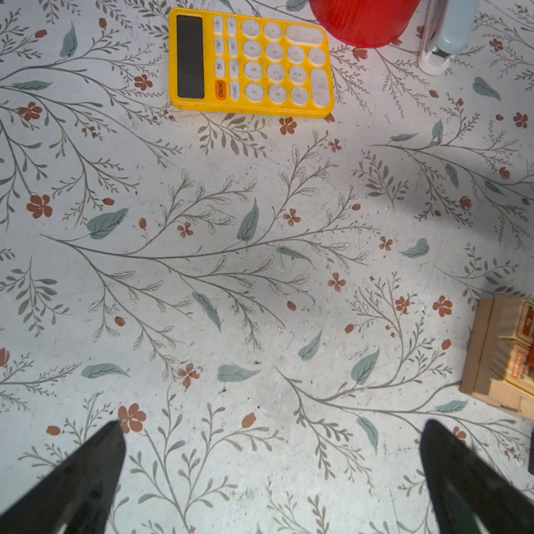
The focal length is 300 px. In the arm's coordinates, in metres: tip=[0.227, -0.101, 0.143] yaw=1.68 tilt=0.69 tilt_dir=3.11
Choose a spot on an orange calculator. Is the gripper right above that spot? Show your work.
Orange calculator: pixel (246, 63)
Going straight down, the gripper lands at: (247, 380)
Gap right in the picture ~ -0.005 m
Gap up in the picture ~ 0.240 m
Picture right, in the arm's axes = (cos(yaw), sin(yaw)) = (cos(1.68), sin(1.68)) = (-0.109, 0.994)
Picture up, in the arm's axes = (-sin(yaw), cos(yaw)) = (-0.994, -0.109)
Move = gap right * picture right + gap up * picture up = -0.005 * (-0.109, 0.994) + 0.240 * (-0.994, -0.109) = (-0.238, -0.031) m
Goal = tip + move = (0.227, -0.101) + (-0.238, -0.031) = (-0.011, -0.132) m
Distance to move = sqrt((-0.238)**2 + (-0.031)**2) = 0.240 m
Lined up (within 0.02 m)? 0.240 >= 0.02, so no
